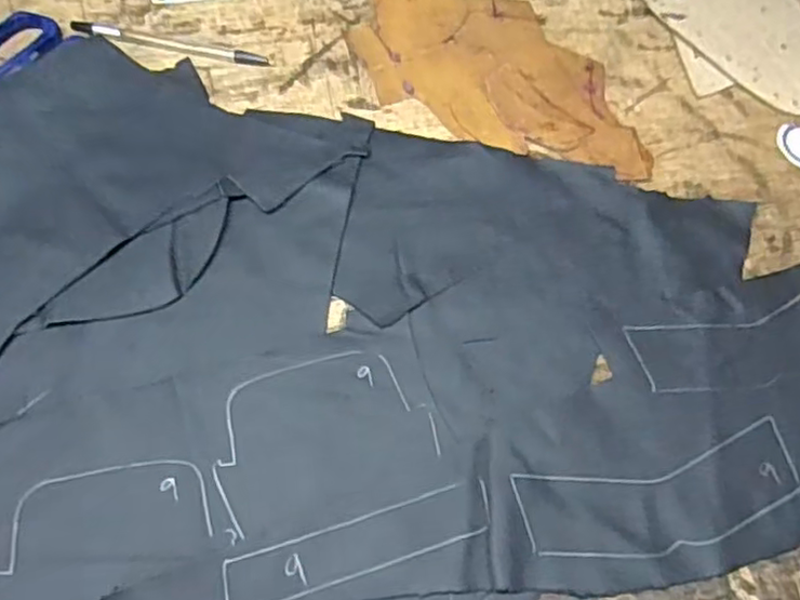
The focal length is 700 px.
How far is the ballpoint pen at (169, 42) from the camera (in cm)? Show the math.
Edge pixels: (69, 24), (271, 63)
Real size across the line of sight ≈ 13.9 cm
Size in pixels = √((271 − 69)² + (63 − 24)²) = 206 px
Depth = focal length × real size ÷ size in pixels = 700 × 13.9 ÷ 206 = 47.2 cm
